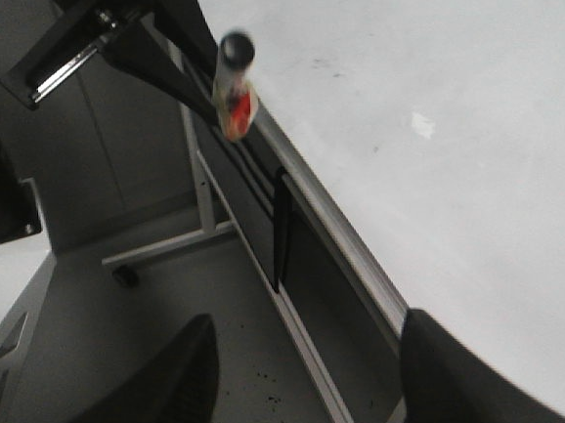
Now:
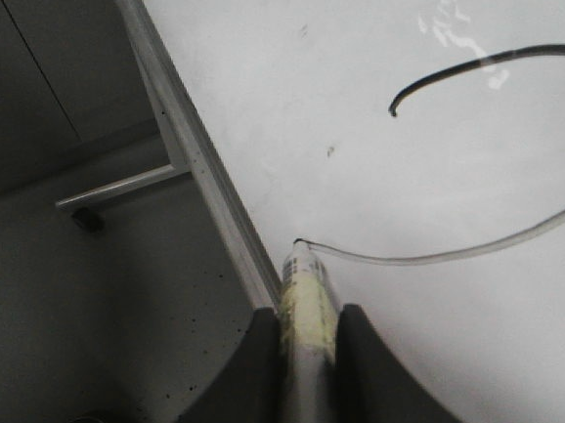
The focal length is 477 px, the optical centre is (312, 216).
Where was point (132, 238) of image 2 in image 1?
[165, 293]
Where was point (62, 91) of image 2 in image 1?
[121, 164]
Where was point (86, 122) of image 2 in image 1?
[135, 192]
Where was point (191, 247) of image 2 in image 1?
[217, 300]
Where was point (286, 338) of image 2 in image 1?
on the gripper
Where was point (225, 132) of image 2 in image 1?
[314, 148]
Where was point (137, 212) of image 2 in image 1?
[170, 270]
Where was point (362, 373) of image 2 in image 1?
on the gripper
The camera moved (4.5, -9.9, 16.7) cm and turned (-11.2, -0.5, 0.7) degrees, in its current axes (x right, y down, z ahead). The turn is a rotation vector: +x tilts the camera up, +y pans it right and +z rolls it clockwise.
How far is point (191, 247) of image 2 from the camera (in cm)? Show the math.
Same point in image 1: (217, 300)
Lens distortion: small
With the camera's turn undone = (217, 300) rotated by (11.2, 0.5, -0.7) degrees = (223, 207)
Shift in y = 207 − 247 = -40 px
Pixels from centre = 207 − 216 = -9 px
Depth = (focal length × move down − pixels from centre × move ahead) ÷ shift = (477 × (-9.9) − (-9) × 16.7) ÷ (-40) = (-4722.3 − (-150.3)) ÷ (-40) = -4572 ÷ (-40) = 114.3 cm
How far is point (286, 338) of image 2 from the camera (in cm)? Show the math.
Same point in image 1: it moves with the camera, so can't triangulate
Depth by eye ≈ 10.4 cm
